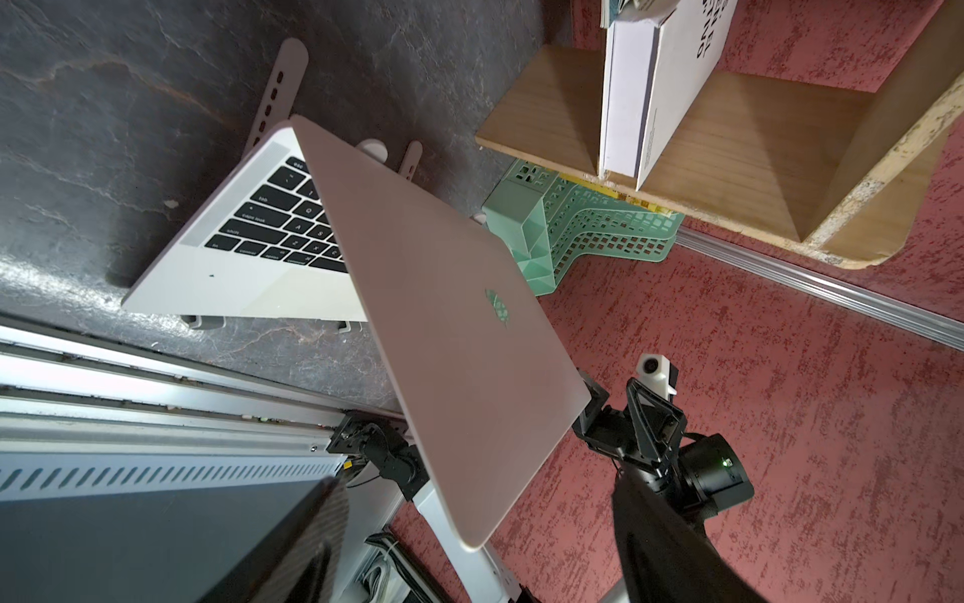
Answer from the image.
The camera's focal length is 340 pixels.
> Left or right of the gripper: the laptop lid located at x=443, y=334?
left
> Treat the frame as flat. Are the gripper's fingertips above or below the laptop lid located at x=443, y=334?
below
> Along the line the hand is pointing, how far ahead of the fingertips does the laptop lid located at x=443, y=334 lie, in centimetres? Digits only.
10
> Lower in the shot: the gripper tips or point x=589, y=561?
point x=589, y=561
